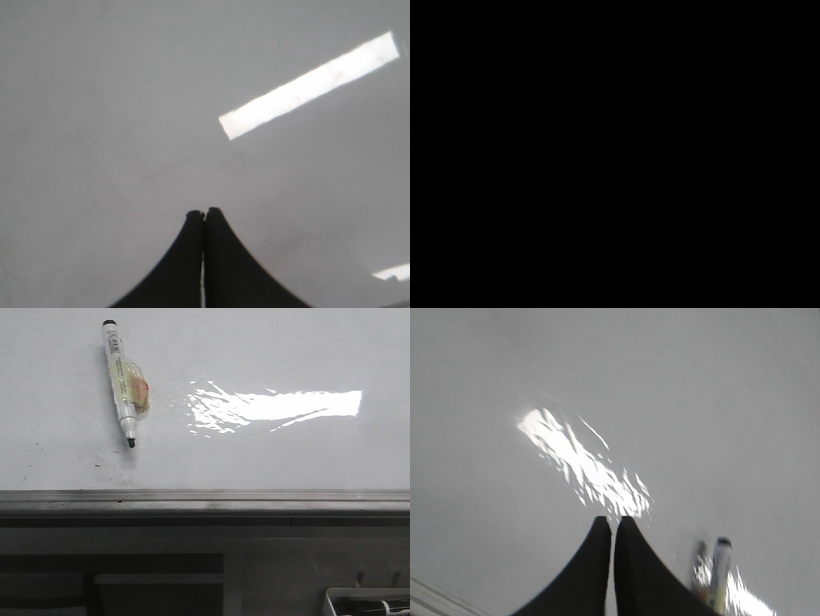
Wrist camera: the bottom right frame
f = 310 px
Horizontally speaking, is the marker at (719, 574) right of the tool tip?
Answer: Yes
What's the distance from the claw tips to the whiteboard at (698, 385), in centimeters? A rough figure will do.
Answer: 26 centimeters
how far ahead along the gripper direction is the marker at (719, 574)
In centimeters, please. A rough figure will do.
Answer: 16 centimeters
